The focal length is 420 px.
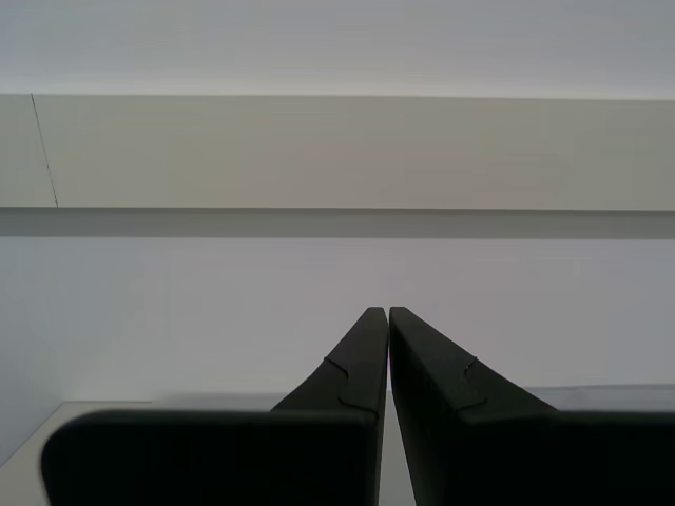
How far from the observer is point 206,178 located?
461 mm

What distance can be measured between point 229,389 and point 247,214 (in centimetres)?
26.7

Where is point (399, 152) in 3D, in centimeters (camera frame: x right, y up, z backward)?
(5.7, 11.4, -45.6)

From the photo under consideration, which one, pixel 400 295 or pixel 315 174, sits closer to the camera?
pixel 315 174

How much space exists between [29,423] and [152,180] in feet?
1.42

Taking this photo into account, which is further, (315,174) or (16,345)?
(16,345)

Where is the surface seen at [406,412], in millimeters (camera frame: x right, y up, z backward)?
(12, -32, -85)

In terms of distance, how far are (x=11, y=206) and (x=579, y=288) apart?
28.20 inches

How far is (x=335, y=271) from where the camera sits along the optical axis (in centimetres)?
55.2

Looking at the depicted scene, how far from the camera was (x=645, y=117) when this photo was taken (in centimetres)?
45.1

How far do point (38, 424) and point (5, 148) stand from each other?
15.43 inches

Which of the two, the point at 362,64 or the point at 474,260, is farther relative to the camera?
the point at 474,260

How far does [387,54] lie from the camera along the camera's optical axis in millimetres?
461

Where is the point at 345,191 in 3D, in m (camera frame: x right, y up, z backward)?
(-0.002, 0.073, -0.470)

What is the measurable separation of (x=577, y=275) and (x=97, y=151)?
0.61 m

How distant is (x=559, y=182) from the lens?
47.3cm

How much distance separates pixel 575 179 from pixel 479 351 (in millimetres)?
268

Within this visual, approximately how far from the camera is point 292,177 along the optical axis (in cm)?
46.3

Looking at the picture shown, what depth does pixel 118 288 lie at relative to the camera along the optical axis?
0.55 m

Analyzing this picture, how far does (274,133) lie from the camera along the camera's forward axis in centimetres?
44.6

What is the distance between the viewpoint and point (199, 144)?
1.471 feet
